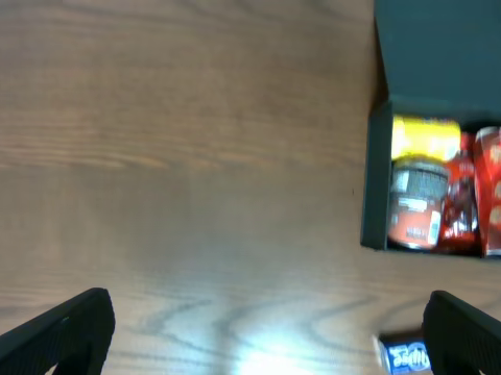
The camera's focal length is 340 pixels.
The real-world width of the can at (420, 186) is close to 6.3 centimetres.
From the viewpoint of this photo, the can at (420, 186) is 40.5 centimetres away.
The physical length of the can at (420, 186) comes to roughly 11.1 centimetres.
